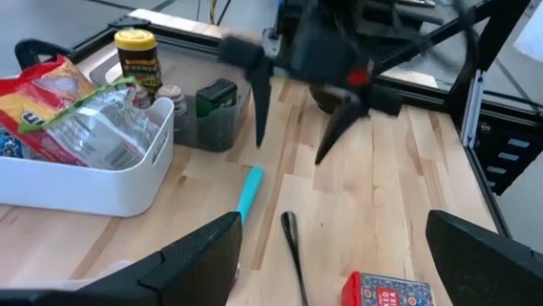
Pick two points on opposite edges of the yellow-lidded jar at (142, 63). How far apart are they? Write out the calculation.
Actual size ~ 4.8 cm
Opposite edges: (122, 69), (157, 60)
Apparent size = sqrt((157 - 122)**2 + (69 - 60)**2) = 36 px
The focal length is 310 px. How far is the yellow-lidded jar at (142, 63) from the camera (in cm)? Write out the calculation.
Distance from the camera = focal length * actual size / apparent size = 310 * 4.8 / 36 = 41.3 cm
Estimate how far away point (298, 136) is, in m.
0.521
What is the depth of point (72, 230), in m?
0.328
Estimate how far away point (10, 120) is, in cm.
27.6
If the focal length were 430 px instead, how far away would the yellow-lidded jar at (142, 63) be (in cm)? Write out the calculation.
Distance from the camera = focal length * actual size / apparent size = 430 * 4.8 / 36 = 57.3 cm
